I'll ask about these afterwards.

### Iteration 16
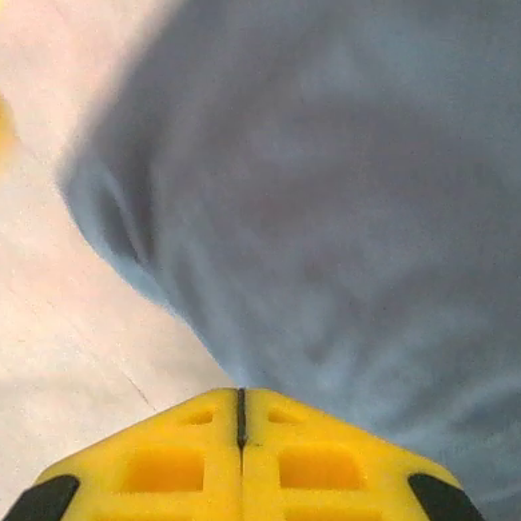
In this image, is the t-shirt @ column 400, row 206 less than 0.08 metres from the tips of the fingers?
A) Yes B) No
B


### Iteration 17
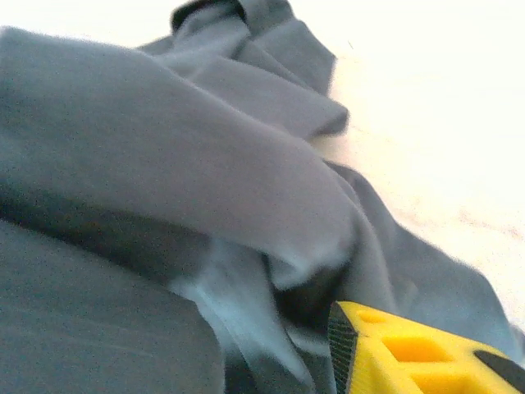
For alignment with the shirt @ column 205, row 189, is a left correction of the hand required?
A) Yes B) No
A


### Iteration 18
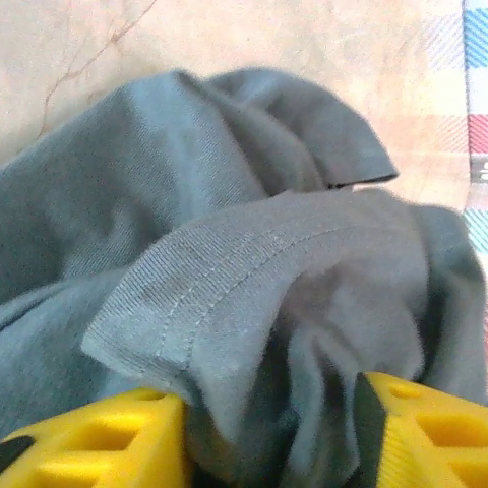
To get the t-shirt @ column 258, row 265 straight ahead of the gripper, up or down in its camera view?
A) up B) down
A


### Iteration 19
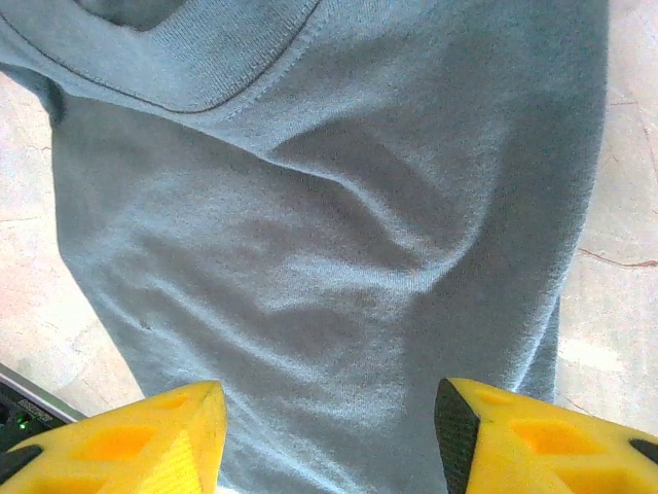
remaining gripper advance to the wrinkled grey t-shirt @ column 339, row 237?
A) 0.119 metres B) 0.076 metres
B

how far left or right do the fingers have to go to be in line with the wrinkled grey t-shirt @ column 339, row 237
0.004 metres right

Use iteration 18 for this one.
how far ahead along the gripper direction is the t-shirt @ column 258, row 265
0.005 metres

